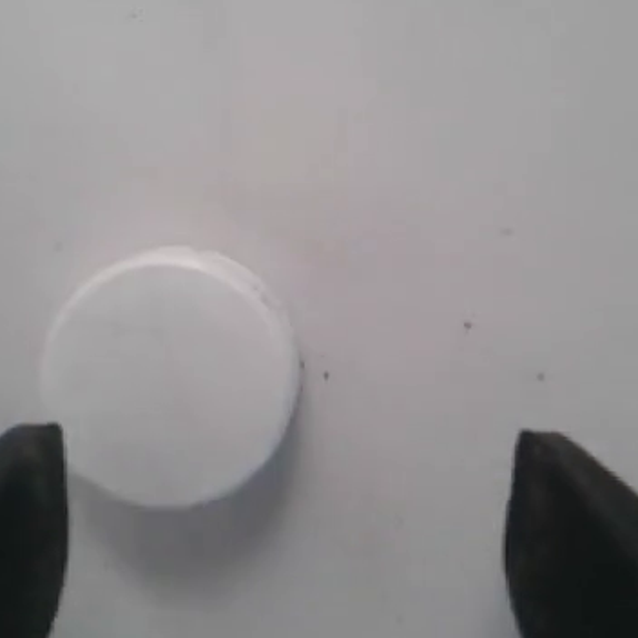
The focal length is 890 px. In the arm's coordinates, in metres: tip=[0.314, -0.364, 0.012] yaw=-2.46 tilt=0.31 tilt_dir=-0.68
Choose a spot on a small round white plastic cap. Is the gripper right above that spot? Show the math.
Small round white plastic cap: pixel (174, 374)
Spot straight below the gripper: (310, 424)
Error right in the picture ≈ -0.022 m
Error up in the picture ≈ 0.010 m
Picture right, in the arm's axes = (cos(yaw), sin(yaw)) = (cos(-2.46), sin(-2.46)) = (-0.777, -0.630)
Picture up, in the arm's axes = (-sin(yaw), cos(yaw)) = (0.630, -0.777)
Move = error right · picture right + error up · picture up = -0.022 · (-0.777, -0.630) + 0.010 · (0.630, -0.777) = (0.023, 0.006) m
Goal = tip + move = (0.314, -0.364) + (0.023, 0.006) = (0.337, -0.358) m
Length of the move = √(0.023² + 0.006²) = 0.024 m
Lined up (within 0.02 m)? 0.024 ≥ 0.02, so no
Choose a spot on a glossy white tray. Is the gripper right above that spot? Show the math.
Glossy white tray: pixel (582, 135)
Spot straight below the gripper: (310, 424)
Error right in the picture ≈ 0.047 m
Error up in the picture ≈ 0.051 m
Picture right, in the arm's axes = (cos(yaw), sin(yaw)) = (cos(-2.46), sin(-2.46)) = (-0.777, -0.630)
Picture up, in the arm's axes = (-sin(yaw), cos(yaw)) = (0.630, -0.777)
Move = error right · picture right + error up · picture up = 0.047 · (-0.777, -0.630) + 0.051 · (0.630, -0.777) = (-0.004, -0.069) m
Goal = tip + move = (0.314, -0.364) + (-0.004, -0.069) = (0.310, -0.433) m
Length of the move = √((-0.004)² + (-0.069)²) = 0.069 m
Lined up (within 0.02 m)? 0.069 ≥ 0.02, so no
